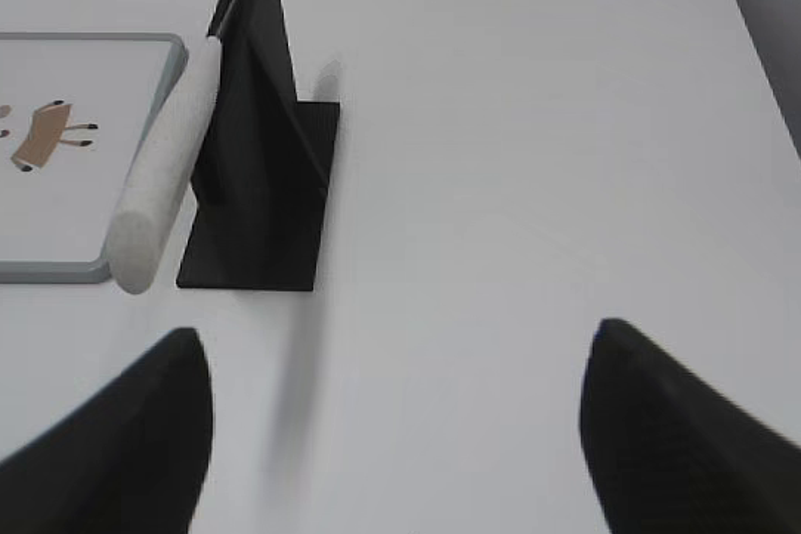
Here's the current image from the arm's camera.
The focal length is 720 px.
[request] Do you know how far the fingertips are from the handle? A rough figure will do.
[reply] 17 cm
